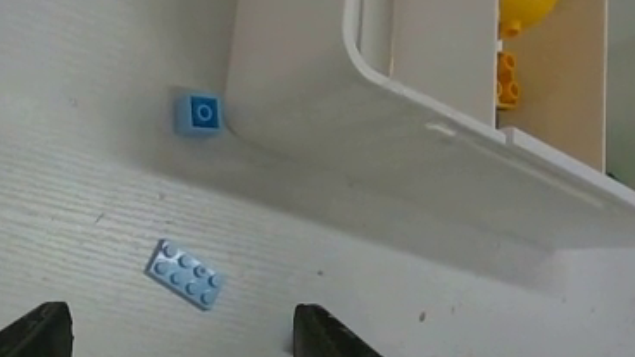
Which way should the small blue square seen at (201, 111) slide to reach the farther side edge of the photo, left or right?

right

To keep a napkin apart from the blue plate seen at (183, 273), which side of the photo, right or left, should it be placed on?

right

